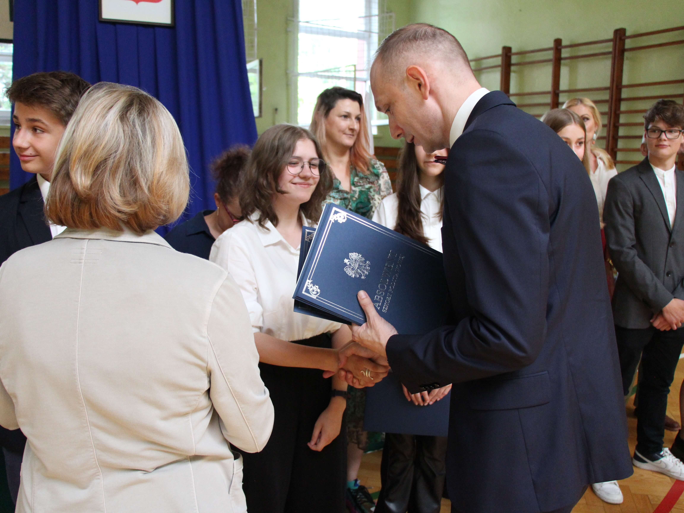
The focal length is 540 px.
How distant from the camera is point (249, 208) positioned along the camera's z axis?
170 centimetres

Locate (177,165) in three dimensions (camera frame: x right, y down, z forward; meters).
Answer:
(-0.29, -0.16, 0.94)

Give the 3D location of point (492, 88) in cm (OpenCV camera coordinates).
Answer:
(255, -284, 910)

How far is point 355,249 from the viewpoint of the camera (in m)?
1.28

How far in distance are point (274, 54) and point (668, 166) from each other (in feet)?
24.7

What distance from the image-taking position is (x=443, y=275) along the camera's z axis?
4.36 ft

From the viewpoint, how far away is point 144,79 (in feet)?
8.21

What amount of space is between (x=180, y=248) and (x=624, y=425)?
5.30 ft

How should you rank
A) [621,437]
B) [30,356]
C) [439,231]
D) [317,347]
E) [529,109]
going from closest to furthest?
1. [30,356]
2. [621,437]
3. [317,347]
4. [439,231]
5. [529,109]

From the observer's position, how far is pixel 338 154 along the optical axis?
9.50 feet

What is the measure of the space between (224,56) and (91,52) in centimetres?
60

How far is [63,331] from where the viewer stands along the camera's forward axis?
82cm

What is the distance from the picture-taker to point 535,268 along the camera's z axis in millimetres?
977

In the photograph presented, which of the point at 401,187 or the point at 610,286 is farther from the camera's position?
the point at 610,286

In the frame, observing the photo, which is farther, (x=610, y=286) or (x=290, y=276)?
(x=610, y=286)

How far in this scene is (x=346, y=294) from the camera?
49.2 inches

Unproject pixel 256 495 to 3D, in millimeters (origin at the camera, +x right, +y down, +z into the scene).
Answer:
(-250, 696, 1558)

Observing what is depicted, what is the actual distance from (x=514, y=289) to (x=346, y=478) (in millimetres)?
1129

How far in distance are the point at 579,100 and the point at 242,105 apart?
2.27 metres

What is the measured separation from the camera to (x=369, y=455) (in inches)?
119

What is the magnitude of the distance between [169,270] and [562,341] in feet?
2.54

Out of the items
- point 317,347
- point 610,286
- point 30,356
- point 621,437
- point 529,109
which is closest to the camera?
point 30,356

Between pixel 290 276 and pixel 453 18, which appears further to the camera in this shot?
pixel 453 18
